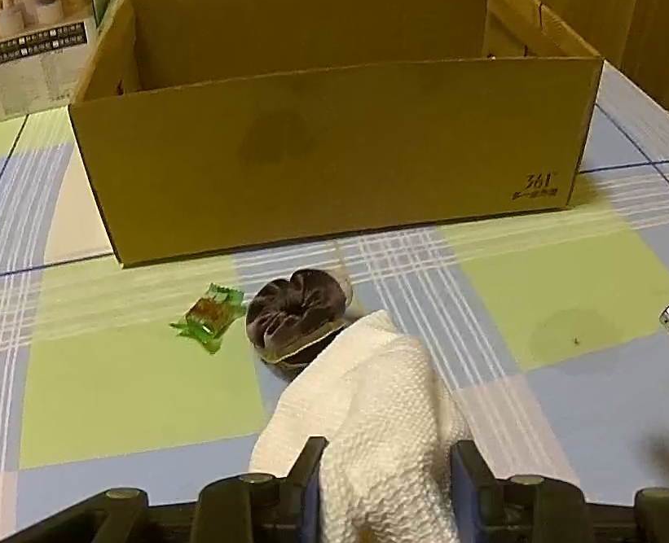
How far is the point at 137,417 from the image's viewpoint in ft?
1.069

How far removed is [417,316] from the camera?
1.229 ft

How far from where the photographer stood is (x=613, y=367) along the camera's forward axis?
0.336 metres

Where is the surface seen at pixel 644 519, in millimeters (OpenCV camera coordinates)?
(48, 39, 80)

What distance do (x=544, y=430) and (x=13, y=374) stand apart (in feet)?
1.066

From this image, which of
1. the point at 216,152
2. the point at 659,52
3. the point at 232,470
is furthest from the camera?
the point at 659,52

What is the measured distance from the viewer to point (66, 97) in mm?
588

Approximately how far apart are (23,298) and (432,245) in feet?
0.973

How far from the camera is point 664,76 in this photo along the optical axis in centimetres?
102.0

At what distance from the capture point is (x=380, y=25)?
0.532 metres

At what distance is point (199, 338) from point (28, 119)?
39.2 cm

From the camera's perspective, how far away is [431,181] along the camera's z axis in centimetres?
40.7

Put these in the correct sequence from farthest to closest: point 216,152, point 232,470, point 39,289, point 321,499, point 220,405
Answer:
point 39,289 → point 216,152 → point 220,405 → point 232,470 → point 321,499

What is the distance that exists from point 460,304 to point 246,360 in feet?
0.453

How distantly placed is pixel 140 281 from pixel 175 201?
2.53 inches

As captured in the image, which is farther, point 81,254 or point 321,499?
point 81,254

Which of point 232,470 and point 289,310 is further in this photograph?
point 289,310

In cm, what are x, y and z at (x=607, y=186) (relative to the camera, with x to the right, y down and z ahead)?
(22.6, -7.4, 47.0)

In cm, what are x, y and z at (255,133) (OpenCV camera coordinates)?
(-4.8, -8.3, 35.9)

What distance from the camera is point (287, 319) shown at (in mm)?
327

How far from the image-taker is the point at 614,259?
0.404 m

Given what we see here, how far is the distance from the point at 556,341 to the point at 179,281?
24.9 centimetres

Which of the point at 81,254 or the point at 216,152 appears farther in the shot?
the point at 81,254
